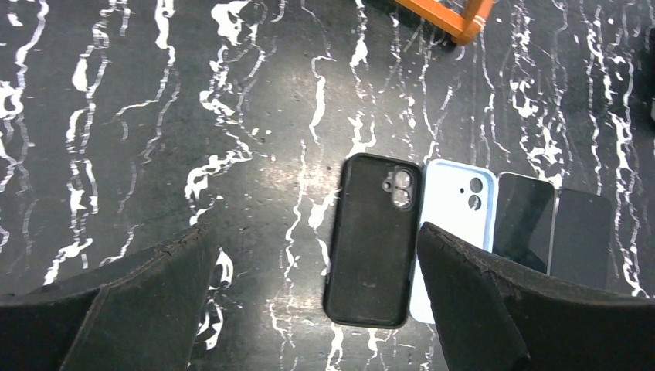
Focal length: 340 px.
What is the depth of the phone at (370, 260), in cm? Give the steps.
Actual span ≈ 15.3 cm
Edges: (362, 326), (384, 157)
Apparent span = sqrt((384 - 362)^2 + (326 - 157)^2) = 170 px
Depth = focal length * actual span / apparent span = 340 * 15.3 / 170 = 30.6 cm
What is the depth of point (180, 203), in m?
0.276
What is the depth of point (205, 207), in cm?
27.9
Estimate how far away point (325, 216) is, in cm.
29.9
